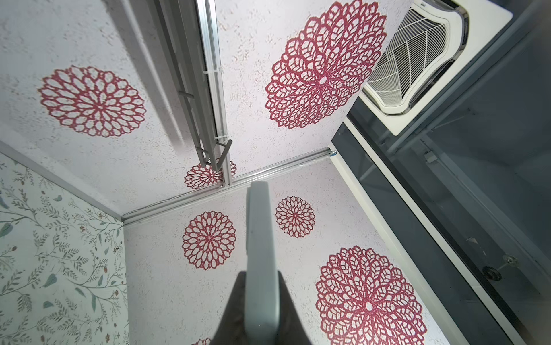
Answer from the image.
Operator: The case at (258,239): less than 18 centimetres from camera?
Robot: Yes
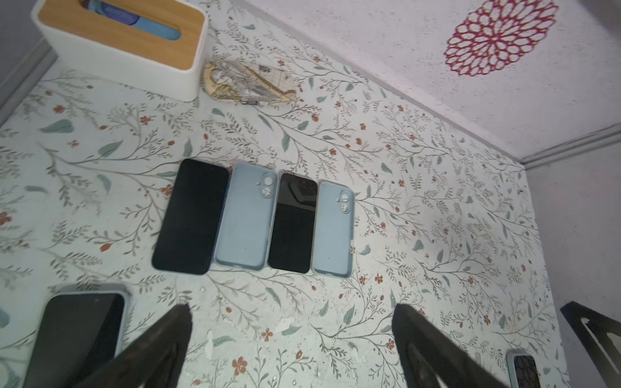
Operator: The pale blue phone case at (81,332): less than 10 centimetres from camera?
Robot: No
